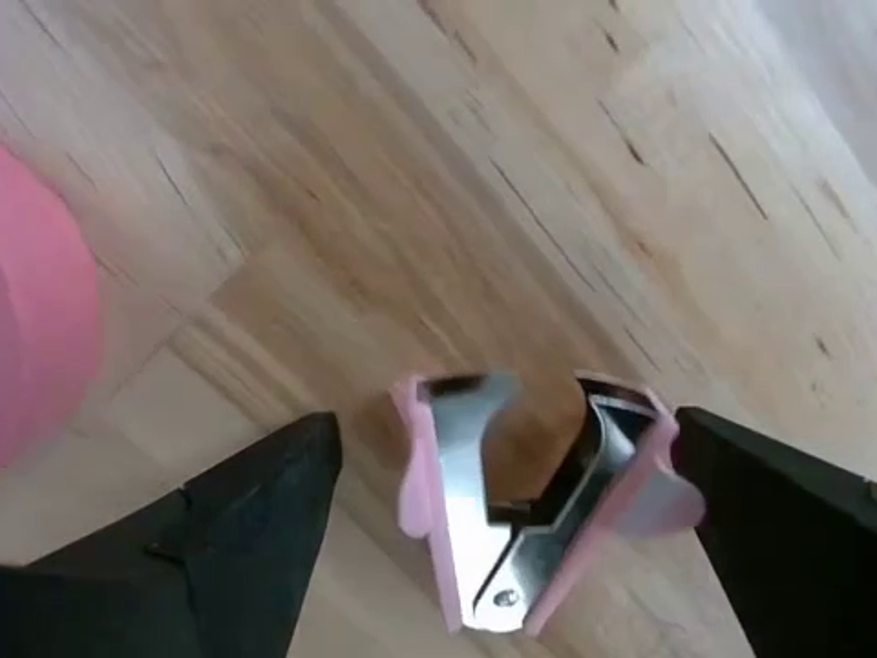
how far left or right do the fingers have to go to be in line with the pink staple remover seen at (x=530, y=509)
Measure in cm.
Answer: 0.3cm right
